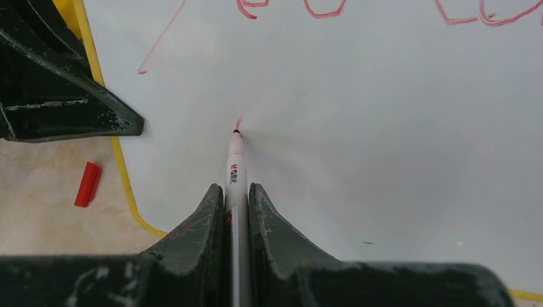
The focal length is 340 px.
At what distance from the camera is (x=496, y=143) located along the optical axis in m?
0.177

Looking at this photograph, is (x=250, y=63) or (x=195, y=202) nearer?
(x=250, y=63)

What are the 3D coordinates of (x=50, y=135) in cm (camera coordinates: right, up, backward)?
(-13.9, 1.1, -20.1)

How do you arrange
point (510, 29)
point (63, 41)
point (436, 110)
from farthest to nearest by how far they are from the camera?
point (63, 41) → point (436, 110) → point (510, 29)

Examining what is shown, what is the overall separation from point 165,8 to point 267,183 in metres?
0.120

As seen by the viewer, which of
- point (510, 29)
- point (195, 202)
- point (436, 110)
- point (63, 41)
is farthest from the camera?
point (195, 202)

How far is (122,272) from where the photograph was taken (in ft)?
0.105

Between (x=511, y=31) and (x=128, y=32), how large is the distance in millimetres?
185

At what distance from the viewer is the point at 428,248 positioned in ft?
0.737

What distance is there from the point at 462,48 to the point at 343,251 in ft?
0.482

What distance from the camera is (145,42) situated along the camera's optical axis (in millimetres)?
182

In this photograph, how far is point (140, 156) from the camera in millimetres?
229

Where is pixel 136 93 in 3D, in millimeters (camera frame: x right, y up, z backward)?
(-83, 37, -200)

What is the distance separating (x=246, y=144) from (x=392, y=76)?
0.090m

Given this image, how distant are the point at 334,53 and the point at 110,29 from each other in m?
0.123

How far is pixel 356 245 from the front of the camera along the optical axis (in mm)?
235

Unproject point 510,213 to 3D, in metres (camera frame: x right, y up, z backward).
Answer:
(0.134, -0.034, -0.198)

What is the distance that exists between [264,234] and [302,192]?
0.425 ft

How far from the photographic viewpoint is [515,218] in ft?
0.655

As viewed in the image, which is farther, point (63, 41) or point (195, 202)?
point (195, 202)

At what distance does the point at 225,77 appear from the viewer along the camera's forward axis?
0.607 feet

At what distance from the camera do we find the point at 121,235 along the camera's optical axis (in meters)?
0.291

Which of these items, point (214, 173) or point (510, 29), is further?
point (214, 173)
